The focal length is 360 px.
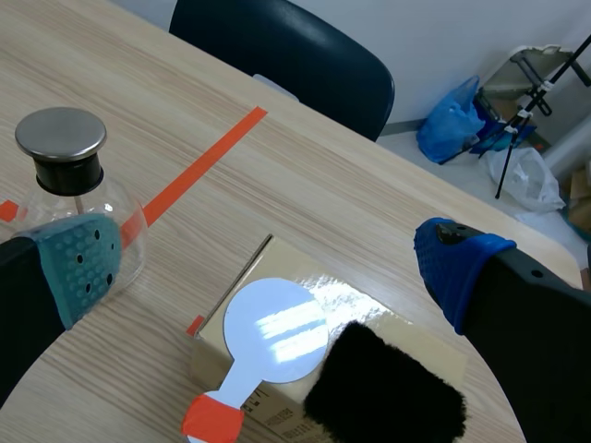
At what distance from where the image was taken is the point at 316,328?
249 mm

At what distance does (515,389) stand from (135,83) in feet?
1.861

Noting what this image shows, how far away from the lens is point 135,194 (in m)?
0.403

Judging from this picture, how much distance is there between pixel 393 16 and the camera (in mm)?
1282

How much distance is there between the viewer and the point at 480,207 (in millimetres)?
554

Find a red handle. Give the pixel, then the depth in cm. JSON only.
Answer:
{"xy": [213, 420], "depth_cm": 20.2}

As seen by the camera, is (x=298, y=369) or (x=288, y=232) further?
(x=288, y=232)

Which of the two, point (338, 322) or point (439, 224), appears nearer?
point (439, 224)

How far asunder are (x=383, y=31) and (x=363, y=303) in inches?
51.76

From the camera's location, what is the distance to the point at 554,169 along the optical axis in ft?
6.506

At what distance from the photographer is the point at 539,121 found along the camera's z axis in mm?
2123

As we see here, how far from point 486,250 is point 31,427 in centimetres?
33.5

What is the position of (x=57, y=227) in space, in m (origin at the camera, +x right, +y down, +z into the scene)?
(-0.061, 0.002, 0.089)

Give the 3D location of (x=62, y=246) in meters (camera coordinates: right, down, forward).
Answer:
(-0.058, 0.007, 0.087)

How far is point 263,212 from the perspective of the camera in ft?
1.432

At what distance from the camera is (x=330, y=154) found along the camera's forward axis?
1.747 feet

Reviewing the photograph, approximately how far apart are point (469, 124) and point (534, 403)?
1.869 m

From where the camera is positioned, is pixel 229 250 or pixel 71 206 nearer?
pixel 71 206
